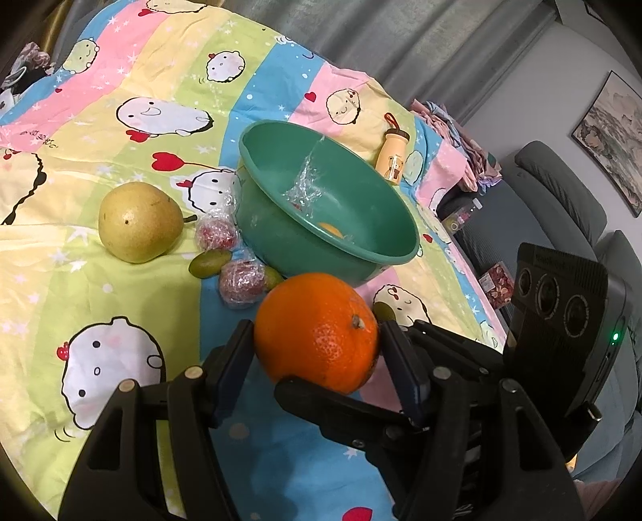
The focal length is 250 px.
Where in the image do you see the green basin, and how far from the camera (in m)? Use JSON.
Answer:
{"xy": [329, 200], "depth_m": 0.326}

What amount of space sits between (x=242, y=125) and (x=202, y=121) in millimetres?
83

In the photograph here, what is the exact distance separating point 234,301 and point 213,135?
0.274 m

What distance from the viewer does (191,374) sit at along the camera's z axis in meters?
0.072

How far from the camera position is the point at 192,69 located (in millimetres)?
306

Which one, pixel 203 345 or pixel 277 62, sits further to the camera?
pixel 277 62

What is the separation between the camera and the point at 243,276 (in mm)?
159

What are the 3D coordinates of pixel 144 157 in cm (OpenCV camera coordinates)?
(-19.5, -11.4, 19.9)

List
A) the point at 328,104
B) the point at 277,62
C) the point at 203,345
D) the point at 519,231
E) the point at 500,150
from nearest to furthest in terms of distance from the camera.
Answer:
1. the point at 203,345
2. the point at 277,62
3. the point at 328,104
4. the point at 519,231
5. the point at 500,150

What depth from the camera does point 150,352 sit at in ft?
0.369

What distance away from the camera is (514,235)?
66.8 centimetres

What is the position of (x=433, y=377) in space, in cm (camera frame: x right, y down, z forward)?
(3.9, 4.0, 7.2)

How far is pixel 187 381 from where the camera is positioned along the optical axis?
0.067m

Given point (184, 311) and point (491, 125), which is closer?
point (184, 311)

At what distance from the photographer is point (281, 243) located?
17.8 centimetres

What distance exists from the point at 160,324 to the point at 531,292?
0.221m

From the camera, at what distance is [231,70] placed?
1.125ft

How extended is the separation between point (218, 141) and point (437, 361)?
0.359 metres

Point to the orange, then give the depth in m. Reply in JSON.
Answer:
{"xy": [317, 333], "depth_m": 0.091}
